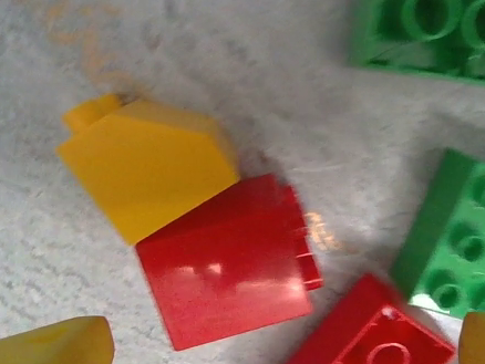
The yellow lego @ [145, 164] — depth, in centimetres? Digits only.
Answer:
10.0
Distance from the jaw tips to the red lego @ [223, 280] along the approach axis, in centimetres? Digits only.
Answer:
2.1
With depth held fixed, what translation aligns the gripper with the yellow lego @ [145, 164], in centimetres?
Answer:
3.2 left, then 3.1 up
